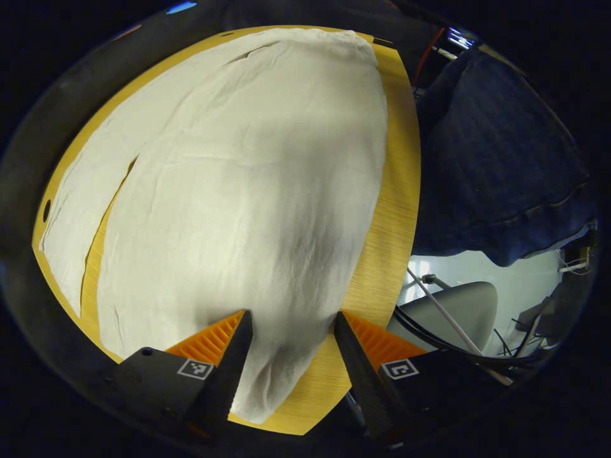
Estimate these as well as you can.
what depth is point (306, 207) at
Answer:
14.4 centimeters.
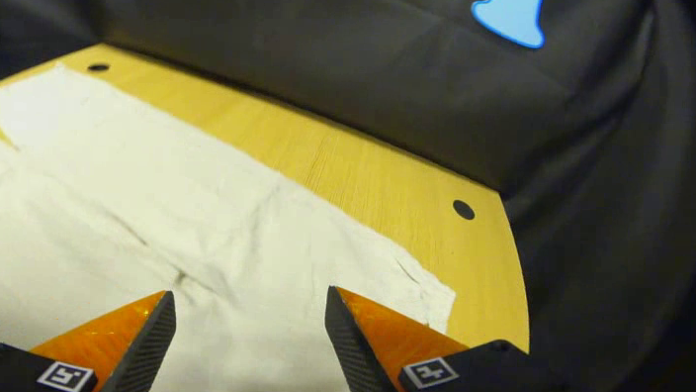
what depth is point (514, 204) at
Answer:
75.0 centimeters.
